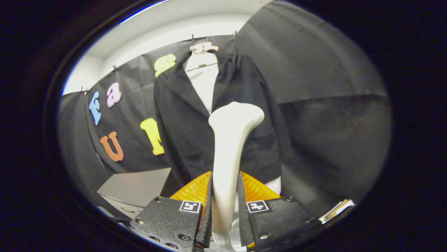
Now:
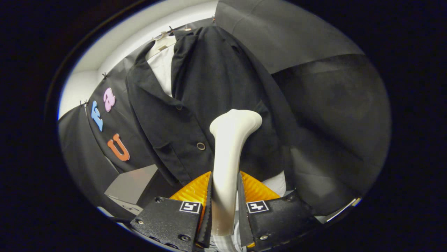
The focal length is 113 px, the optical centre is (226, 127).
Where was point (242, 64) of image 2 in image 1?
[264, 98]
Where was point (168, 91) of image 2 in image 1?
[209, 108]
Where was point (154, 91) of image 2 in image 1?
[197, 106]
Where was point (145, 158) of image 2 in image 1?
[141, 161]
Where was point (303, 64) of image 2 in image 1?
[302, 101]
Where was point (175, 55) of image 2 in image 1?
[219, 79]
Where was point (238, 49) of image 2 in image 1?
[263, 86]
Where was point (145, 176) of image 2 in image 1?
[151, 181]
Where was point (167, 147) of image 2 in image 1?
[197, 155]
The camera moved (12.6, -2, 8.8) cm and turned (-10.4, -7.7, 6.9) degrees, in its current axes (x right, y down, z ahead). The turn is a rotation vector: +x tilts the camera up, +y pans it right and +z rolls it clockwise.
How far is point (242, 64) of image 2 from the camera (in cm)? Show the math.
In image 1: (264, 98)
Lens distortion: too large to triangulate
Depth: about 23.7 cm
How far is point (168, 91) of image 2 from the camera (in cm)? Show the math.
In image 1: (209, 108)
Lens distortion: too large to triangulate
Depth: about 24.7 cm
